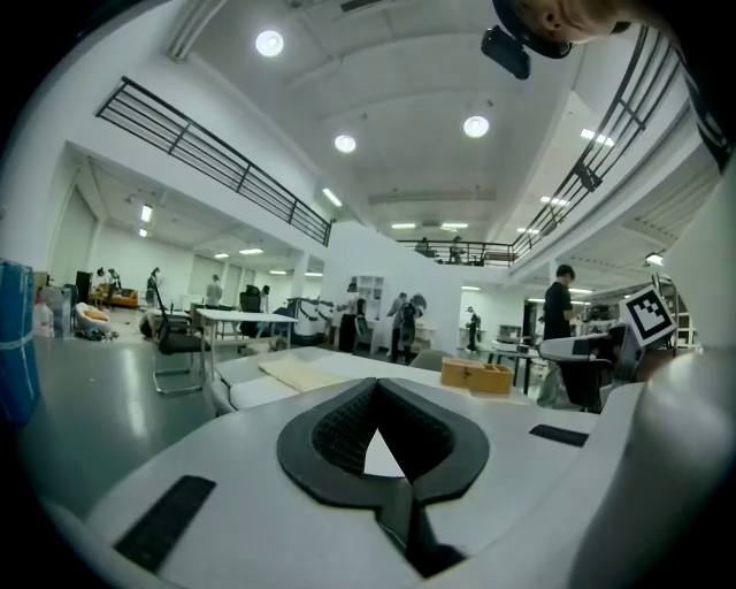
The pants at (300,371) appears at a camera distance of 63 cm.
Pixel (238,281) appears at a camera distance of 664 cm.
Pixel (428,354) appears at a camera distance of 112 cm.
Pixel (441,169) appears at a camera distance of 523 cm.
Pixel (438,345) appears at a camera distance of 393 cm.
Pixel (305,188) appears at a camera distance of 457 cm.
